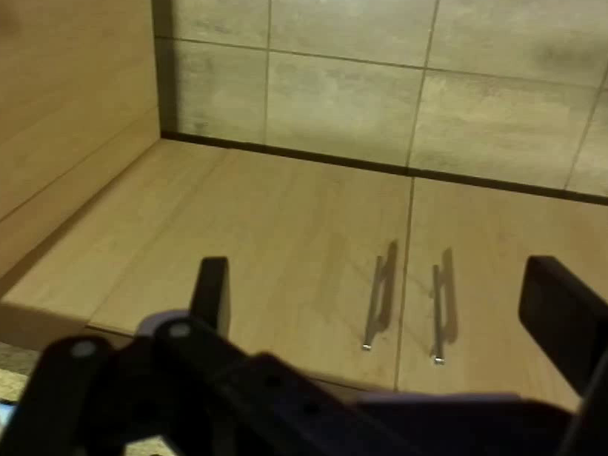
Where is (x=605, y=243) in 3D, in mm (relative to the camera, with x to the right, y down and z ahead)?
(537, 28, 999)

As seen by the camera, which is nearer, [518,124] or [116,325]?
[116,325]

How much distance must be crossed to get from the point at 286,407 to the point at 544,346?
9.6 centimetres

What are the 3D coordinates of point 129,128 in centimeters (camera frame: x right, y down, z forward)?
(-36.3, -20.7, 110.9)

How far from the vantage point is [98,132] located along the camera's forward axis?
0.993 metres

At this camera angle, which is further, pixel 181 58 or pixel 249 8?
pixel 181 58

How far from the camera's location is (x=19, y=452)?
8.0 cm

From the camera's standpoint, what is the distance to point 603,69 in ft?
3.586

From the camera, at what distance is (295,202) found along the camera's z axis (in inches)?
41.09

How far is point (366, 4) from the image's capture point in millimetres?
1118

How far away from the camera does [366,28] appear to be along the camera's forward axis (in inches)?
44.92

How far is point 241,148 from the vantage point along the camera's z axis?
1.329m

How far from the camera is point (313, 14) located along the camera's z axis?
1149mm

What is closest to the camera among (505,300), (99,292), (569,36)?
(99,292)

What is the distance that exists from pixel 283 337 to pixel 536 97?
775mm

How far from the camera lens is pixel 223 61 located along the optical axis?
4.073 ft

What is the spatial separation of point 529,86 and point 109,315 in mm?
928

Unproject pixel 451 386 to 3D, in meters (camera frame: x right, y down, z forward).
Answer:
(0.181, 0.197, 0.684)

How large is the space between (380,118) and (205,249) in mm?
553

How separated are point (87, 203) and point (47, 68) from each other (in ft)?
0.869

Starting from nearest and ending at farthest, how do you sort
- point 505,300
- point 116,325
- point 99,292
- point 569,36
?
point 116,325
point 99,292
point 505,300
point 569,36

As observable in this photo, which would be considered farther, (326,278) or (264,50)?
(264,50)

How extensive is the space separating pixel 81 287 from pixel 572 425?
2.607ft
